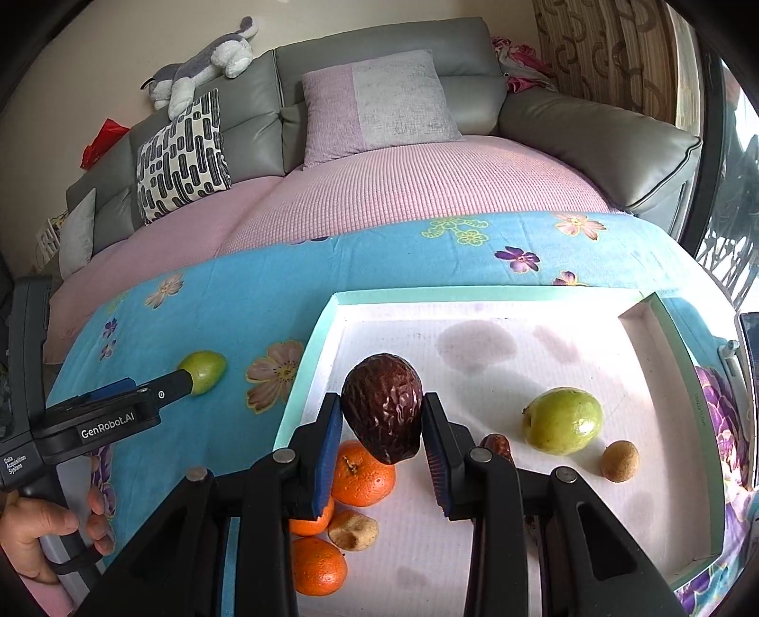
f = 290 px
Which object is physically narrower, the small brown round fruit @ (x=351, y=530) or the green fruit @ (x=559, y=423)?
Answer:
small brown round fruit
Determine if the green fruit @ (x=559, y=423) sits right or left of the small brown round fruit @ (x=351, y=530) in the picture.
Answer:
right
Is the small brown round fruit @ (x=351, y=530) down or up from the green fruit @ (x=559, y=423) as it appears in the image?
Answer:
down
